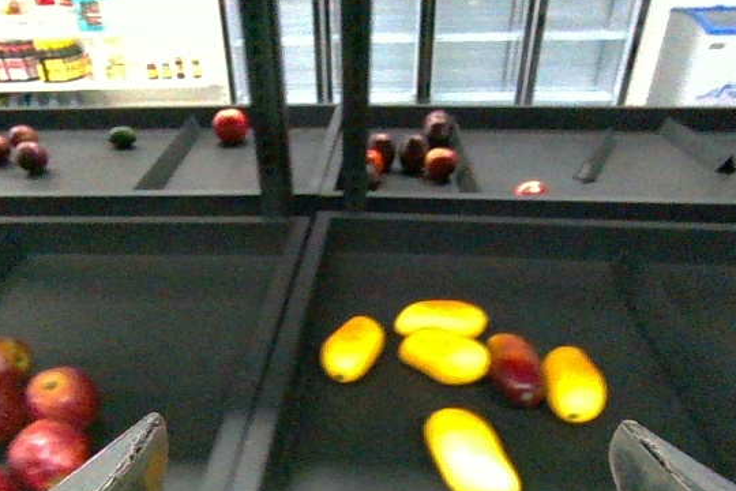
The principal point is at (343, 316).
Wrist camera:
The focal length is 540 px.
Prompt: Assuming the axes x right, y down, z forward, what is the location of the mango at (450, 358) in cm relative to the camera?
Response: (13.3, 5.2, 67.8)

